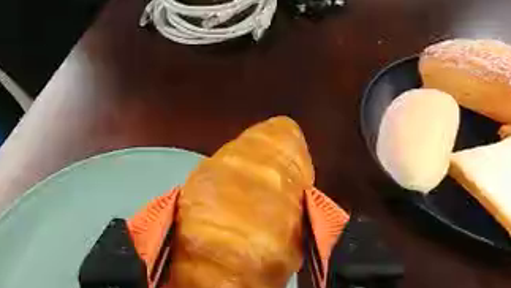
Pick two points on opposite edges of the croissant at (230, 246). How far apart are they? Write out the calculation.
Physical size ≈ 5.6 cm
Endpoints: (174, 232), (300, 264)
Size in pixels = √((300 - 174)² + (264 - 232)²) = 130 px
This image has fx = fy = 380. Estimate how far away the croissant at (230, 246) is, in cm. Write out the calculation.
Distance = focal length · physical size / size in pixels = 380 · 5.6 / 130 = 16.4 cm
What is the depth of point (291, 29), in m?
0.53
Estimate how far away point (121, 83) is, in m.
0.46
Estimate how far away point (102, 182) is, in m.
0.35
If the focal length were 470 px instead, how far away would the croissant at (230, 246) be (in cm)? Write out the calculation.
Distance = focal length · physical size / size in pixels = 470 · 5.6 / 130 = 20.2 cm
